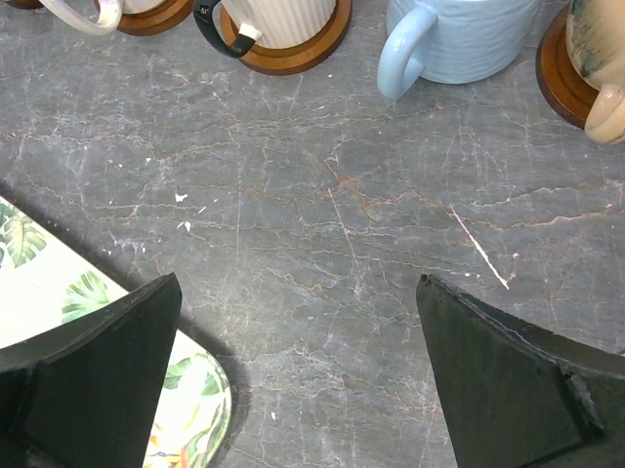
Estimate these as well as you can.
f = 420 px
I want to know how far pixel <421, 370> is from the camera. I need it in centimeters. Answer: 29.0 centimeters.
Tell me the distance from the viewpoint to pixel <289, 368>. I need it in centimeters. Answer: 30.5 centimeters.
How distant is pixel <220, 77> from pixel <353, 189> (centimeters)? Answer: 15.0 centimeters.
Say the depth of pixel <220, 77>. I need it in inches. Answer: 13.9 inches.
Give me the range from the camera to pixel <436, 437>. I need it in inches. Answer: 11.1 inches.
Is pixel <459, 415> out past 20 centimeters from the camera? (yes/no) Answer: No.
